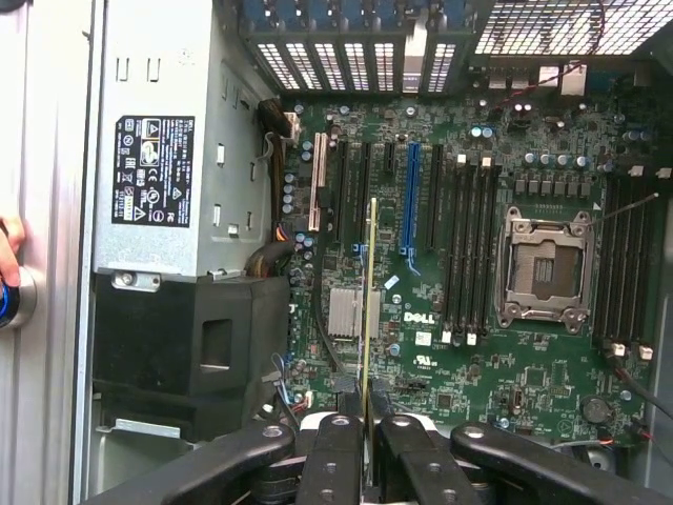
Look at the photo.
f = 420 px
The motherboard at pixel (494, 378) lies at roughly 14.1 inches from the camera.
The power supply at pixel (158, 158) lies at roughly 9.5 inches from the camera.
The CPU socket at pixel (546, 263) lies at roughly 13.7 inches from the camera.
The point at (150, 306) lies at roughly 9.6 inches from the camera.
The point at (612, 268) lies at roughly 13.5 inches from the camera.
